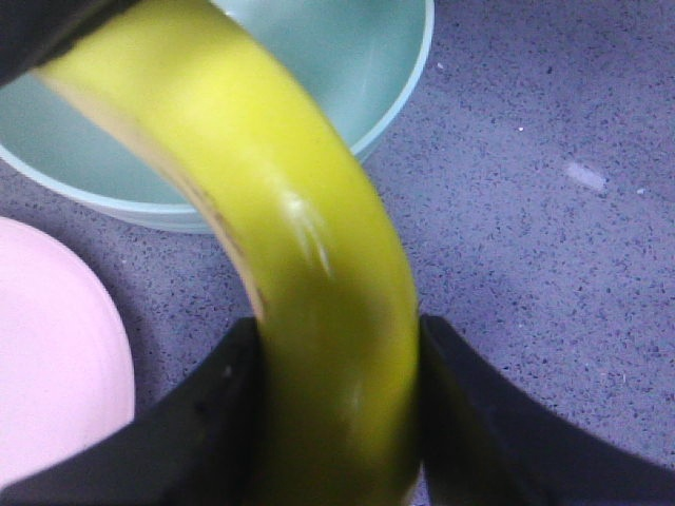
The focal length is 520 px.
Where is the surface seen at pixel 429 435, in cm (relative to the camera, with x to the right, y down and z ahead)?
(1.8, 3.9, 10.1)

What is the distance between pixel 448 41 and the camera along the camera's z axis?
33.7 cm

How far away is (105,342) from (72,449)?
0.048 meters

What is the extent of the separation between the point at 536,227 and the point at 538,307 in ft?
0.150

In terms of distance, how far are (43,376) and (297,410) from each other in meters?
0.197

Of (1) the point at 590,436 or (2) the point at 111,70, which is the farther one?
(2) the point at 111,70

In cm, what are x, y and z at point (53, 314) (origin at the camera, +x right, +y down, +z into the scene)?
(-13.5, 3.9, 24.8)

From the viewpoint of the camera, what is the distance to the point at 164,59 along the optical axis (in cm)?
8.8

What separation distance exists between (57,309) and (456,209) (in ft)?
0.685

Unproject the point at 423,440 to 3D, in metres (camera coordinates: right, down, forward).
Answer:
(0.017, 0.042, 0.106)

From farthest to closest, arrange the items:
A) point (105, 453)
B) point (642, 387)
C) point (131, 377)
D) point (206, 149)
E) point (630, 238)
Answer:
point (630, 238) > point (642, 387) > point (131, 377) > point (206, 149) > point (105, 453)

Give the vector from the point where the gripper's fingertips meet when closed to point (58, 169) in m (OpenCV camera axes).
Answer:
(-0.106, -0.057, 0.083)

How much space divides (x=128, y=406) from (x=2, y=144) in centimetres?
11.7

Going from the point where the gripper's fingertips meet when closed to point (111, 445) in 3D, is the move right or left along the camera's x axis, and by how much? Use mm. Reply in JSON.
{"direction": "left", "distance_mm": 27}

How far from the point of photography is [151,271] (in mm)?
268

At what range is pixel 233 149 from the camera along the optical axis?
0.294 feet

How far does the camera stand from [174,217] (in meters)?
0.183

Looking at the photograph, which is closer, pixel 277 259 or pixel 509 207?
pixel 277 259

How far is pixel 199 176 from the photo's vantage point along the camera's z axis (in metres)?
0.092

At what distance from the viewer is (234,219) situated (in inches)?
3.73

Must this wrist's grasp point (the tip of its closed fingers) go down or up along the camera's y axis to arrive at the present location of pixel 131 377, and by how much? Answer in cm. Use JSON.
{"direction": "down", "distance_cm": 3.1}

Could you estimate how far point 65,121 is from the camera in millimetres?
243

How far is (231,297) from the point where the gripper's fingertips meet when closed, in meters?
0.158

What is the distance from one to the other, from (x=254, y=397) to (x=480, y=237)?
21.0cm

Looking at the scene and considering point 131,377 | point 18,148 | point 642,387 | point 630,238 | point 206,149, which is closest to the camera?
point 206,149

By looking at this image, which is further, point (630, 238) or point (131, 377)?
point (630, 238)

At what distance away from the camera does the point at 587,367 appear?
0.853 feet
